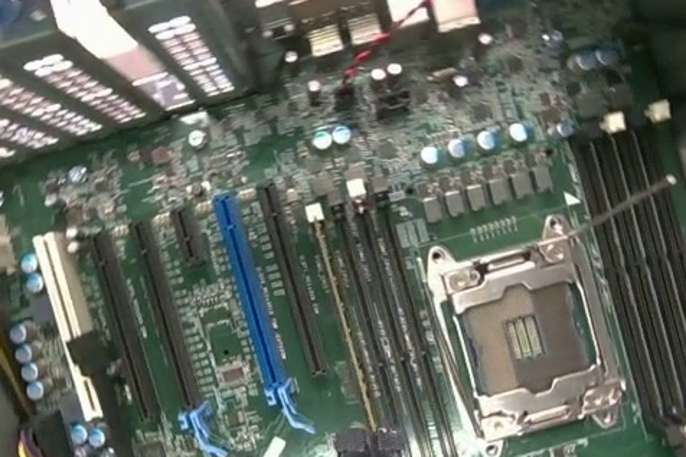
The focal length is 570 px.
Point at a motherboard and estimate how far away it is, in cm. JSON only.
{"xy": [307, 261], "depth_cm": 26.8}
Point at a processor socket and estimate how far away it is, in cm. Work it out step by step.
Position in the image: (522, 313)
Edge pixels: (503, 252), (550, 426)
Apparent size = sqrt((550 - 503)^2 + (426 - 252)^2) = 180 px
Physical size ≈ 8.4 cm
Distance from the camera = focal length * physical size / apparent size = 570 * 8.4 / 180 = 26.6 cm
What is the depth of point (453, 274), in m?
0.26
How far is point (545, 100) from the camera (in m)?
0.27
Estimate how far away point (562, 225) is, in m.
0.27
